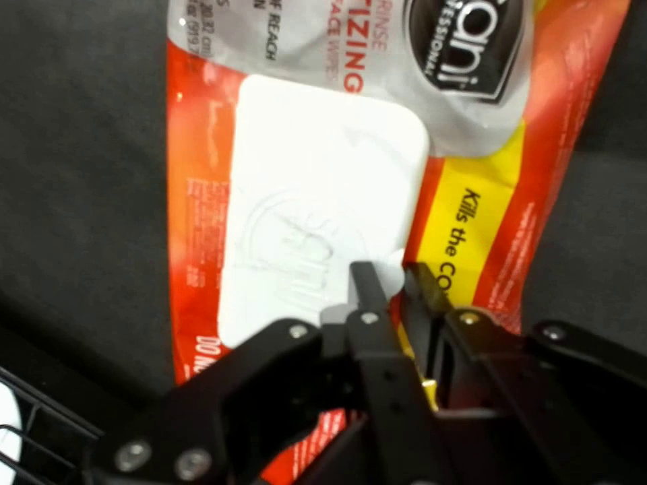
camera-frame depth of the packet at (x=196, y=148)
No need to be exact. 17 centimetres.
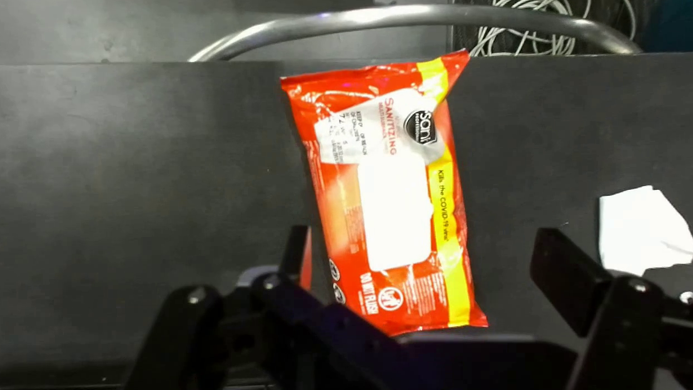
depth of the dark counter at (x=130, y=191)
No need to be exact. 38 centimetres.
